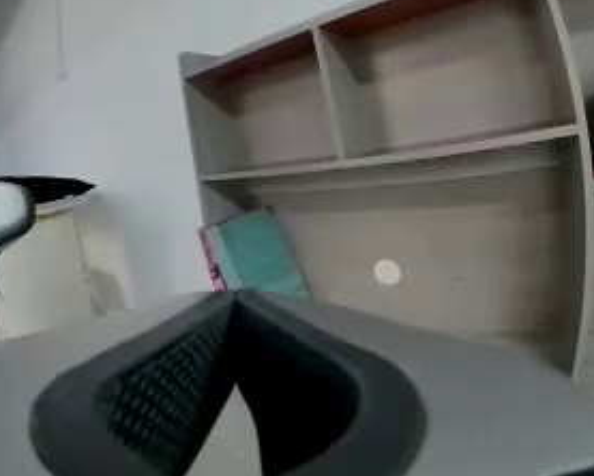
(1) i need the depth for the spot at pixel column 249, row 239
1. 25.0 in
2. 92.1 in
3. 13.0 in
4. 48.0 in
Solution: 1
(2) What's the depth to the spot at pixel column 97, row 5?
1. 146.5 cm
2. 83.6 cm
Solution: 2
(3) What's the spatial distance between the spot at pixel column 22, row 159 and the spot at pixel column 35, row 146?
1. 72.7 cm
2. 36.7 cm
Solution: 2
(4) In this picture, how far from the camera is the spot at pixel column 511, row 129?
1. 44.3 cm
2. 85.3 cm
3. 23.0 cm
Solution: 1
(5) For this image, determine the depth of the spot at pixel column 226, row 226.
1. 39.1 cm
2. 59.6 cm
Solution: 2
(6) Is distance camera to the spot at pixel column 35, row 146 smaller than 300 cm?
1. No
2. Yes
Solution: 2
